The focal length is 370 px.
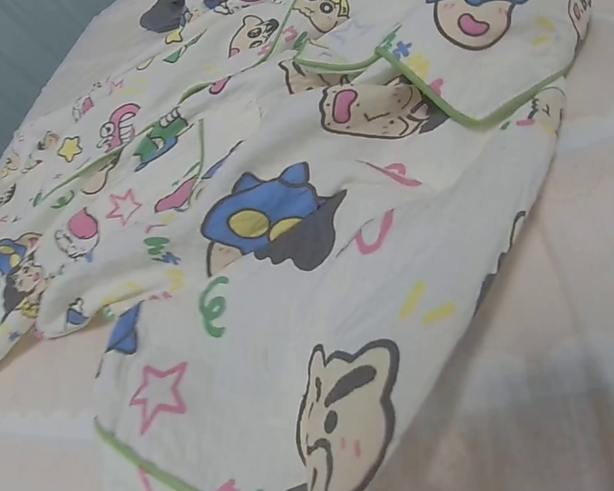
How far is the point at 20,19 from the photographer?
48.14 inches

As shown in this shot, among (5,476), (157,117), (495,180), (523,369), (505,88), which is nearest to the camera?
(523,369)

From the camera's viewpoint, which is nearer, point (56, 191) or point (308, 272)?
point (308, 272)

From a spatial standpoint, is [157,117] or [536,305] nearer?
[536,305]

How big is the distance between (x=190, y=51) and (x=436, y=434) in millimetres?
303

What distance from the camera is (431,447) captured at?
88mm

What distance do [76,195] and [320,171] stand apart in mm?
217

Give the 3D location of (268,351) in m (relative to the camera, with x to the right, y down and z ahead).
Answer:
(-0.012, 0.033, 0.113)

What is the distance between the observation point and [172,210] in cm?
17.8

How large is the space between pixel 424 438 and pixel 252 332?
6.2cm

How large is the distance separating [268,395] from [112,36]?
0.79 metres

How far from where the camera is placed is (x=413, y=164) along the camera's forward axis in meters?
0.13

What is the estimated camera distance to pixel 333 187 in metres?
0.13

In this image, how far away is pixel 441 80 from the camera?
13.8 cm

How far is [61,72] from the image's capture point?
770 mm

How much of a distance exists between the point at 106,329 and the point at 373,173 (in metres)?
0.14

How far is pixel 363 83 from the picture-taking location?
0.511ft

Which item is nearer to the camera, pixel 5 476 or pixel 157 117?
pixel 5 476

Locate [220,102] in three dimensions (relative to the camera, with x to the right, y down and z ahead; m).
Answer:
(-0.052, -0.087, 0.218)

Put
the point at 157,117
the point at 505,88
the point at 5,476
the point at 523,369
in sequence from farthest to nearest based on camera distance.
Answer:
the point at 157,117, the point at 5,476, the point at 505,88, the point at 523,369

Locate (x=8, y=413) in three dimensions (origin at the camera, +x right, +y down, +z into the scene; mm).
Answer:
(-190, 99, 178)

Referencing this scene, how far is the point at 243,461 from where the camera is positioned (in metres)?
0.10

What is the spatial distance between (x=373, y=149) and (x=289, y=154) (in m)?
0.03
